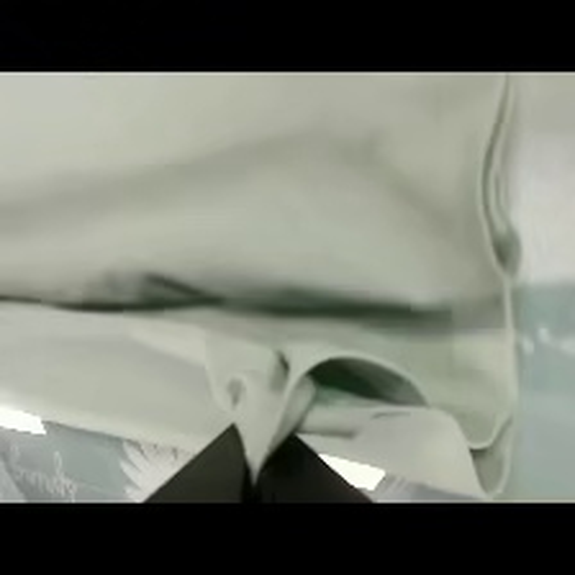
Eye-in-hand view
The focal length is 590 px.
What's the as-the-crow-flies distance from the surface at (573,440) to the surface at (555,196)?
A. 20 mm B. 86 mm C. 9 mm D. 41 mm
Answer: B
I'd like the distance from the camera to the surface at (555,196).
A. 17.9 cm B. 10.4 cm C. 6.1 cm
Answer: A
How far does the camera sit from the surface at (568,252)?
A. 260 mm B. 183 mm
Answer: B
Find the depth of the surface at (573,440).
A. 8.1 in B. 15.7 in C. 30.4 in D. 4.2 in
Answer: A
